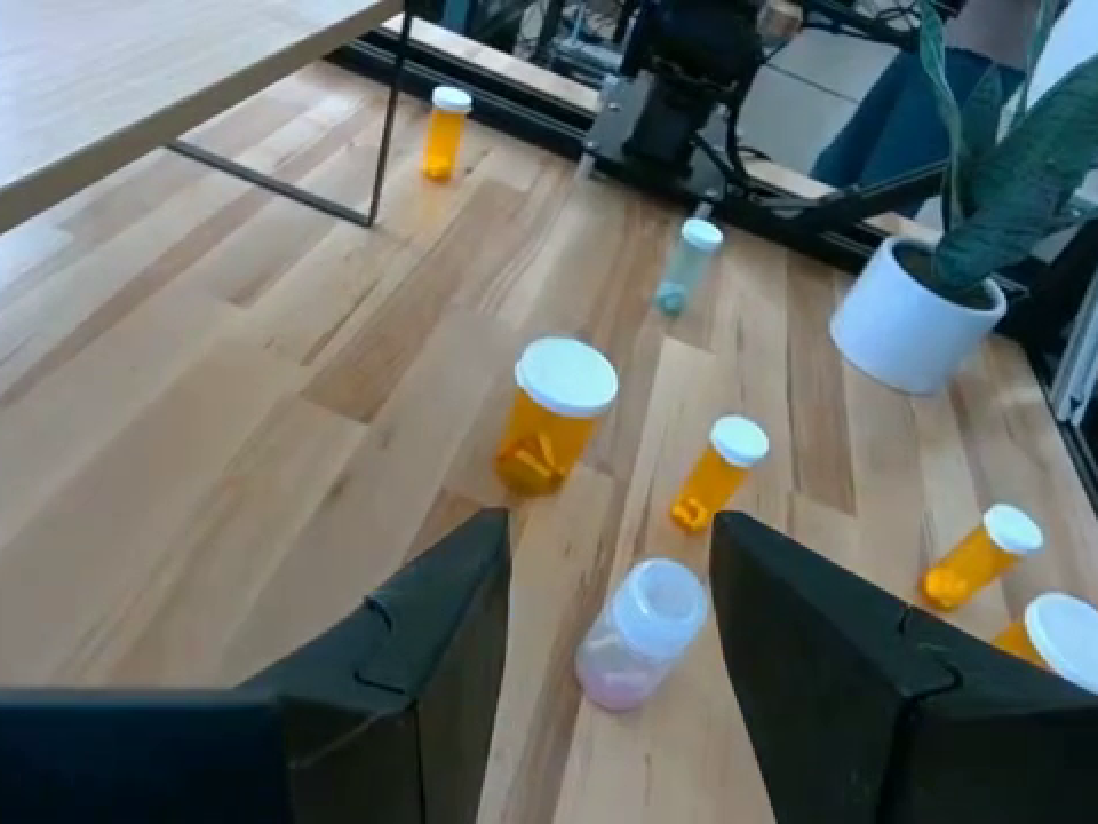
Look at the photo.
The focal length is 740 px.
Input: Tell me the width of the large orange bottle @ (557, 413) in the real world. Round it.
Output: 4 cm or so.
Input: What length does the large orange bottle @ (557, 413) have? Round it.
Output: Roughly 8 cm.
Input: the whitish bottle @ (641, 635) or the large orange bottle @ (557, 413) nearer to camera
Output: I'd say the whitish bottle.
